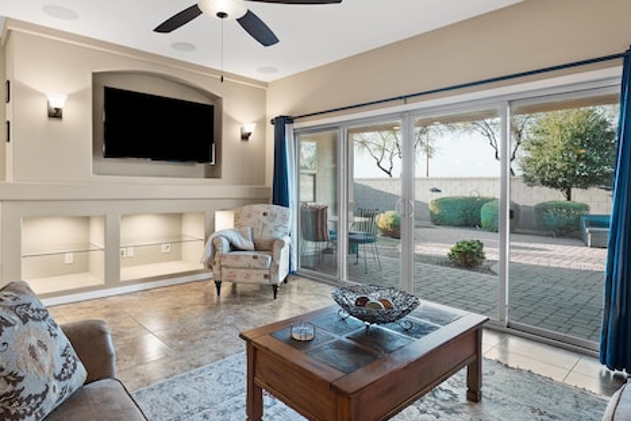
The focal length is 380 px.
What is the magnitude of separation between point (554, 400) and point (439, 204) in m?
1.85

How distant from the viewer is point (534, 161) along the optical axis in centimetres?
325

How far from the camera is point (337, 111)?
4483 millimetres

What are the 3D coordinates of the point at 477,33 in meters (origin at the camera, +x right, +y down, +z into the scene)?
(1.41, -1.57, 3.34)

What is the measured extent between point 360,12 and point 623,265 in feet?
8.81

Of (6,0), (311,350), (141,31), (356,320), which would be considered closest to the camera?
(311,350)

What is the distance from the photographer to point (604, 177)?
297 cm

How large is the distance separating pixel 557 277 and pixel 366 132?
229 cm

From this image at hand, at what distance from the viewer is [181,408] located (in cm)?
211

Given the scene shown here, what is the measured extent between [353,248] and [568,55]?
2.83 metres

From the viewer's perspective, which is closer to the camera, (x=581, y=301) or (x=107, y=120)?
(x=581, y=301)

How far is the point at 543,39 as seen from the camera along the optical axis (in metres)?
3.01

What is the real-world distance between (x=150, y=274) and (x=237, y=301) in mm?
1209

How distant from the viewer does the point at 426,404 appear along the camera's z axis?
2254 millimetres

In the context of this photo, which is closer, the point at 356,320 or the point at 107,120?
the point at 356,320

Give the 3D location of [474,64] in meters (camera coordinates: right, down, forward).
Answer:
(1.39, -1.30, 3.37)

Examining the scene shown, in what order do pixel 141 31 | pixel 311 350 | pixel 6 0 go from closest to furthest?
pixel 311 350 → pixel 6 0 → pixel 141 31

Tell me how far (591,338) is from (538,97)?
1876 mm

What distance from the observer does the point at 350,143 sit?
4.59 m

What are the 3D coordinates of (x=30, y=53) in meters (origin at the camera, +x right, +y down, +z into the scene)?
(-2.75, -1.51, 3.34)

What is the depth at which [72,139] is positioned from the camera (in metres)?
3.69

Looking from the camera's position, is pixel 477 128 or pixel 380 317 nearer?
pixel 380 317

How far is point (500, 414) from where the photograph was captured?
7.19ft
